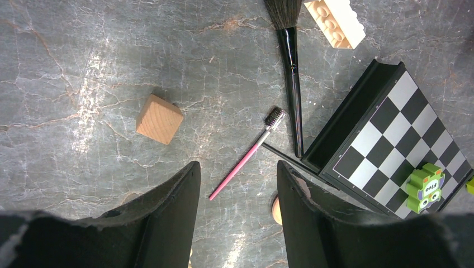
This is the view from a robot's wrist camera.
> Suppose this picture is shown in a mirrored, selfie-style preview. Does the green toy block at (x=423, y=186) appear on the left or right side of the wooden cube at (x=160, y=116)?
Left.
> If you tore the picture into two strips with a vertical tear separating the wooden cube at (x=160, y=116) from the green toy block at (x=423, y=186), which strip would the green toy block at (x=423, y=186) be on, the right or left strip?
Right.
